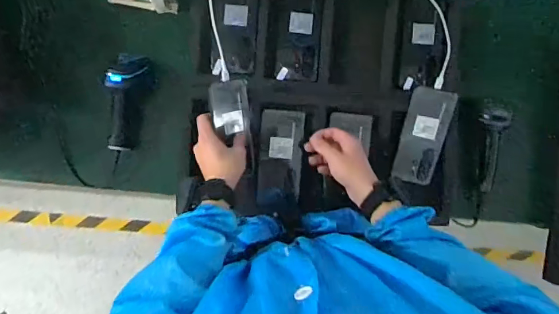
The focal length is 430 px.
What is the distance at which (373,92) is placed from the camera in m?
0.759

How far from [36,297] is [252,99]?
120.4 cm

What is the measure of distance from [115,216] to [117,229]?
0.156 feet

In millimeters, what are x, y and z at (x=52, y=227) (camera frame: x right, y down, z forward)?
(-784, 243, 1477)

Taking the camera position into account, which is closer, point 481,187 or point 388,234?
point 388,234

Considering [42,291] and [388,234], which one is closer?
[388,234]

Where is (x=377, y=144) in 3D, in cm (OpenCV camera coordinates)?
(17.5, -2.3, 76.2)

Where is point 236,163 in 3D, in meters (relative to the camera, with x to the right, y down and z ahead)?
(-0.066, 0.010, 0.660)

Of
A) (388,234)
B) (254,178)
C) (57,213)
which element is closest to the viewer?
(388,234)

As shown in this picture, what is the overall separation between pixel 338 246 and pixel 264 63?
38.2 centimetres

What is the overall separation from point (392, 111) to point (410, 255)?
306 millimetres

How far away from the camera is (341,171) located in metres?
0.620

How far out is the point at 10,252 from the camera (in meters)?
1.484

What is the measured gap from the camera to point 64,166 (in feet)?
2.592

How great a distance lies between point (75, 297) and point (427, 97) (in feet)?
4.343

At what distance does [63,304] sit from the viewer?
57.04 inches

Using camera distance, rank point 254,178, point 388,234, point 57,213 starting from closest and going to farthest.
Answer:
point 388,234 < point 254,178 < point 57,213

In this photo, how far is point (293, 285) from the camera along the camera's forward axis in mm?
443

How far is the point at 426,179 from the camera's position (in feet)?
2.452

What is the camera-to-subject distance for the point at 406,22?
0.779 m

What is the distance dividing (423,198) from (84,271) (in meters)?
1.207

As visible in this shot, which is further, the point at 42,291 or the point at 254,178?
the point at 42,291

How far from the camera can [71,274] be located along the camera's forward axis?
146.4 centimetres
